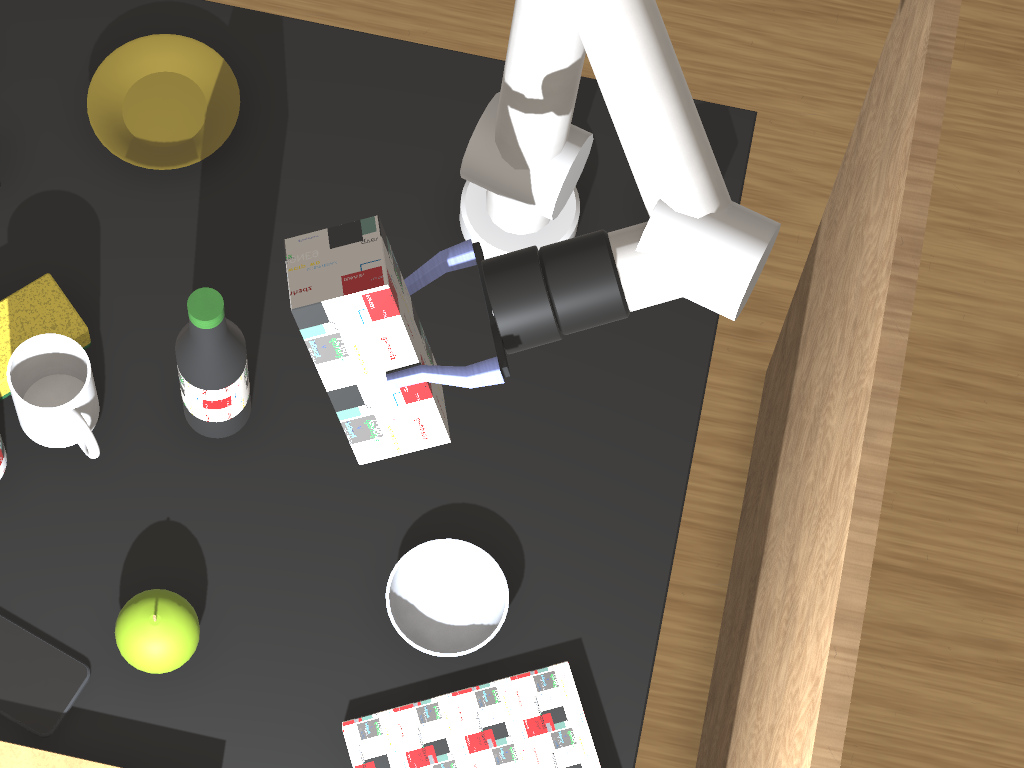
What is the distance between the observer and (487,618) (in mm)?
2483

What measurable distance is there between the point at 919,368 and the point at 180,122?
1.030 metres

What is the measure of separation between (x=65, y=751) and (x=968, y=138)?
147.3cm

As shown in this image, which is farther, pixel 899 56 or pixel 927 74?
pixel 899 56

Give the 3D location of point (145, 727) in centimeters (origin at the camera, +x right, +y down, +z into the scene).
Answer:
(-31.3, 29.4, 243.9)

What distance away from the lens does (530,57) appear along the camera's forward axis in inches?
91.44

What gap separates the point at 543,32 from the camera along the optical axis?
7.494ft

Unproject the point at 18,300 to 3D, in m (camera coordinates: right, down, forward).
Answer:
(-0.439, -0.074, 2.539)

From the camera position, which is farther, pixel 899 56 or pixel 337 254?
pixel 899 56

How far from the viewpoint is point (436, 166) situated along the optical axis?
265.2 centimetres

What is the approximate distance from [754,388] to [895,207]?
44.62 inches

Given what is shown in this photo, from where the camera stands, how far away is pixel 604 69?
85.79 inches

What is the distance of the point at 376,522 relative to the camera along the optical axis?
2519 mm

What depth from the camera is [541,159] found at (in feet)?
8.074

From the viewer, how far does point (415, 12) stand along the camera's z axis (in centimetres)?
342.7

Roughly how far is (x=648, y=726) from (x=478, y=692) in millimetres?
701

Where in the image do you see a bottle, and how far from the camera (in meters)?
(212, 368), 2.402 meters

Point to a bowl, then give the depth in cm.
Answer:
[447, 597], 249.3 cm

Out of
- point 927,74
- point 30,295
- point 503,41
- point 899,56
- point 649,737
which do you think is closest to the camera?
point 927,74
